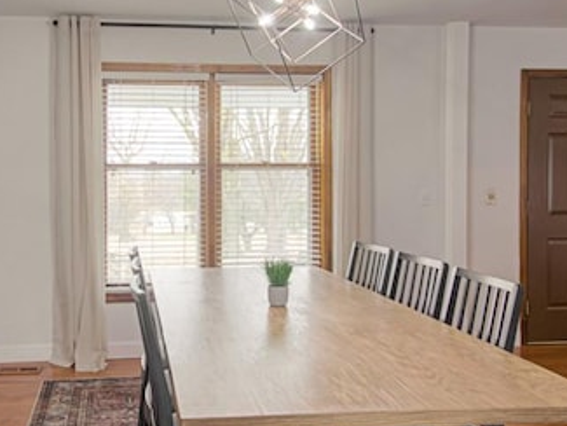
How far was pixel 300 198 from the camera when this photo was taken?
5.22 metres

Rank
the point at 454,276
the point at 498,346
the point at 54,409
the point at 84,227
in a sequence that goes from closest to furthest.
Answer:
1. the point at 498,346
2. the point at 454,276
3. the point at 54,409
4. the point at 84,227

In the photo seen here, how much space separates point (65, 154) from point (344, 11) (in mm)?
2130

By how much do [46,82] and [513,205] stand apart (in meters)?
3.53

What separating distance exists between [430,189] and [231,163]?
4.92 feet

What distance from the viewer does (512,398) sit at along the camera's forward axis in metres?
1.61

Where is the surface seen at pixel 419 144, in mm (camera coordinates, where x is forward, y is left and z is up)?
(5352, -989, 508)

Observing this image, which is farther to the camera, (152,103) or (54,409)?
(152,103)

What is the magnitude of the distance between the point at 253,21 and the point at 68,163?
5.41 feet

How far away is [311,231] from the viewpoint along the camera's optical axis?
17.2 feet

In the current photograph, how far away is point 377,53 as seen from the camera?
5269mm

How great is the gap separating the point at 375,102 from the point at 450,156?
0.67 meters

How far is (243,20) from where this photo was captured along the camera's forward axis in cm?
494

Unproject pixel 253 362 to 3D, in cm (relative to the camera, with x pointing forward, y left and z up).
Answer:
(187, 8, -40)

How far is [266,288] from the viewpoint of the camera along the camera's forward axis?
10.4 ft

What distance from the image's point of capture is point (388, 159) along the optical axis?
17.4 ft

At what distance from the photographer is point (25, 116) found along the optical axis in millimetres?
4694

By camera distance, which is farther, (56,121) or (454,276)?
(56,121)

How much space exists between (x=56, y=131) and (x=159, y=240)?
3.43 ft

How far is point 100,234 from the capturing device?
15.3 ft

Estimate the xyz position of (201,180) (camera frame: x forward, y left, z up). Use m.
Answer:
(5.03, 0.60, 0.23)

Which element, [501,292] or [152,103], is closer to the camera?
[501,292]

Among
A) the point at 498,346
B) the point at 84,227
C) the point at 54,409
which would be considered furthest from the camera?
the point at 84,227
